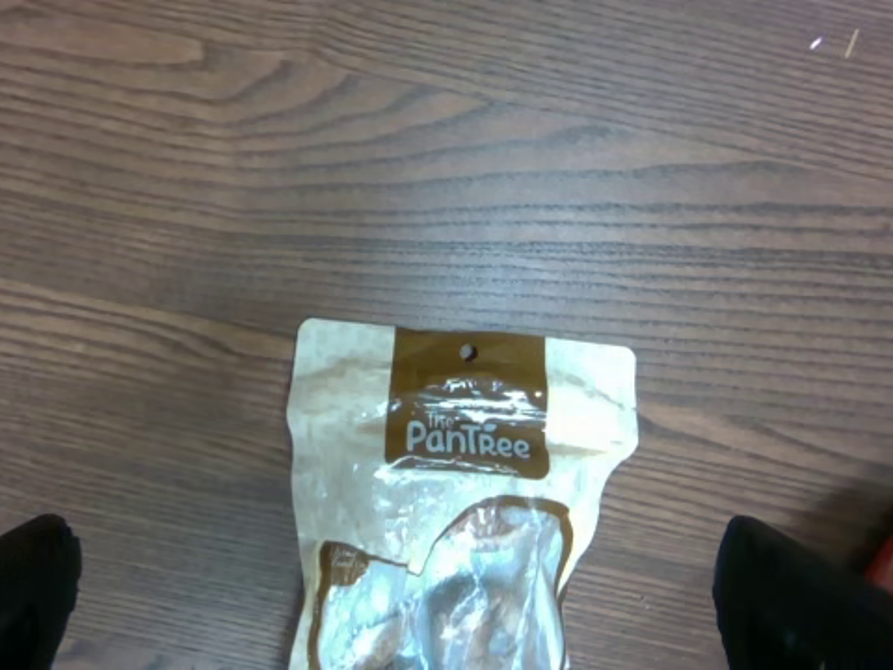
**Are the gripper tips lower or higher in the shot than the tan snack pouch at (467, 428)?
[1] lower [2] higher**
[1] lower

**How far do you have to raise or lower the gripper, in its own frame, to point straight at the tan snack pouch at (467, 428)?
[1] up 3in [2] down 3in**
[2] down 3in

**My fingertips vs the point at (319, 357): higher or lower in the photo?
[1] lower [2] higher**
[1] lower

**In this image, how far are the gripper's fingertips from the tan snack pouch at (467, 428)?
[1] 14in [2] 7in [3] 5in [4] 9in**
[2] 7in

